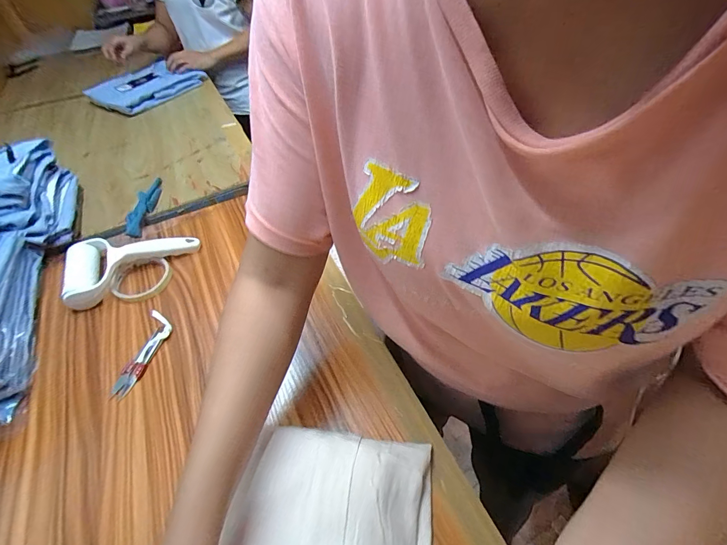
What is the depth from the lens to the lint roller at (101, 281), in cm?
55.4
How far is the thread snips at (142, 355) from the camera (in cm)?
45.9
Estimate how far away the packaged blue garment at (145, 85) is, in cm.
101.7
